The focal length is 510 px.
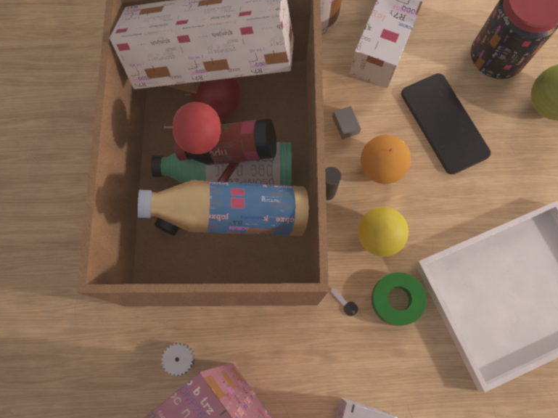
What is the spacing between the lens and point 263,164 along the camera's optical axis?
67.5 centimetres

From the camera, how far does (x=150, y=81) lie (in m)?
0.642

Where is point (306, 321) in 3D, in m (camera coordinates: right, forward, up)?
(0.037, 0.686, -0.152)

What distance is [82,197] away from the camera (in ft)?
2.406

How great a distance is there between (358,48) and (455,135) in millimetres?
190

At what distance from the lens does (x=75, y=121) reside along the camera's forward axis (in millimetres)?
765

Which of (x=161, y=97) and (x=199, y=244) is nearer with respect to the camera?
(x=199, y=244)

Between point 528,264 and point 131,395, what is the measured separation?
0.561 metres

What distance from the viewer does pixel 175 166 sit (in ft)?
2.255

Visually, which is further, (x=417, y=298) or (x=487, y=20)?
(x=487, y=20)

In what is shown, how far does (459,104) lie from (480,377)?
387 mm

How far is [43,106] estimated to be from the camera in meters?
0.772

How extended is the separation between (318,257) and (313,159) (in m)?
0.145

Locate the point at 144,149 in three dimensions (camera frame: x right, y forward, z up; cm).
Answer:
(-19.6, 74.9, 8.7)

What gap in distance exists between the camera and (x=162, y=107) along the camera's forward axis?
2.518 ft

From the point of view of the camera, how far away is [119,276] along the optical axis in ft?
2.101
